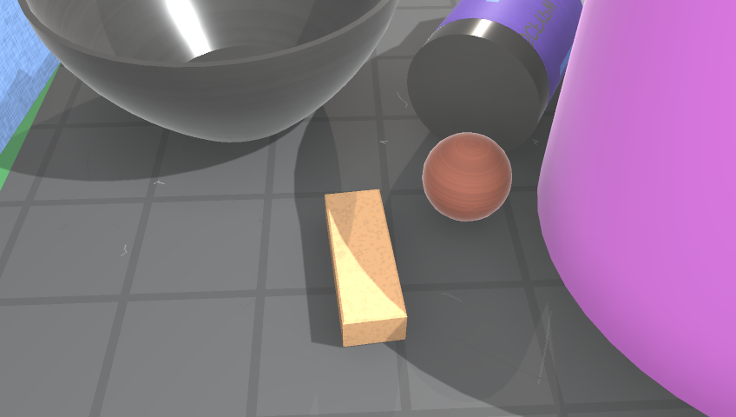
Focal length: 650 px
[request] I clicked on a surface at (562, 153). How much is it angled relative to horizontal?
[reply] 89°
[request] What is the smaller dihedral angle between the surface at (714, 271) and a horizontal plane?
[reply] 90°
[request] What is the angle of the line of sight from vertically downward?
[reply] 43°
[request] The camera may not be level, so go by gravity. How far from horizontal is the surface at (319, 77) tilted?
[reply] 71°
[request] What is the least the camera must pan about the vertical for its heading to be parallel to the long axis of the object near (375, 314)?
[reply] 9°
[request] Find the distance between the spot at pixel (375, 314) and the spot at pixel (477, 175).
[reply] 74 mm
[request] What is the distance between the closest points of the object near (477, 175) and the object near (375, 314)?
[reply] 20 mm
